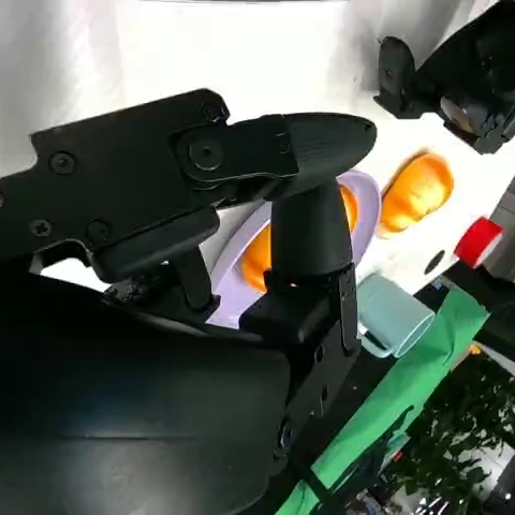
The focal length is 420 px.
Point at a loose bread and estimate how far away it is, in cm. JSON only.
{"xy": [416, 193], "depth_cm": 43.0}
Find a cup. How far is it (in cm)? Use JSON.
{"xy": [394, 317], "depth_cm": 55.1}
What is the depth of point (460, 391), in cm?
364.9
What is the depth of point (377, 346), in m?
0.568
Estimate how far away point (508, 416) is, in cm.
363.1
